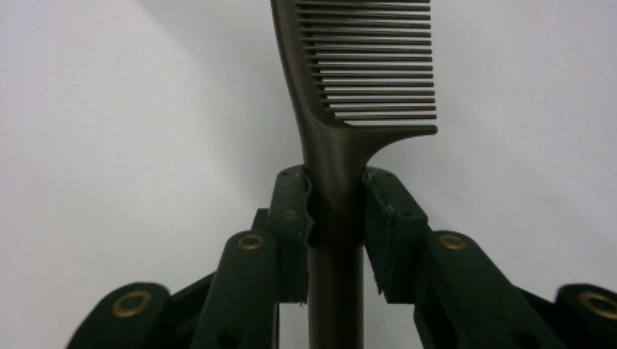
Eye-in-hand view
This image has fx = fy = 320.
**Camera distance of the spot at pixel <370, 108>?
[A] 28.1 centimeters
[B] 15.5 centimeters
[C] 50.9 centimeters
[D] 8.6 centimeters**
D

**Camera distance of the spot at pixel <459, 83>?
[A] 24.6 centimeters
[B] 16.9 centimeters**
B

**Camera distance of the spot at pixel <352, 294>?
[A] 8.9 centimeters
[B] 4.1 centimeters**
A

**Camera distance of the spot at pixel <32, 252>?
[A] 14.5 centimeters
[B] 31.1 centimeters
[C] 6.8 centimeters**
A

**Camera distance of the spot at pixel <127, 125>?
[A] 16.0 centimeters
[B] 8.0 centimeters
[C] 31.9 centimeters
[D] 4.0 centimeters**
A

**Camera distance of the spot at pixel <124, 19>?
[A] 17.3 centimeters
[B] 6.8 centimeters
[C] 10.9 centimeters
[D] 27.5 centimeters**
A

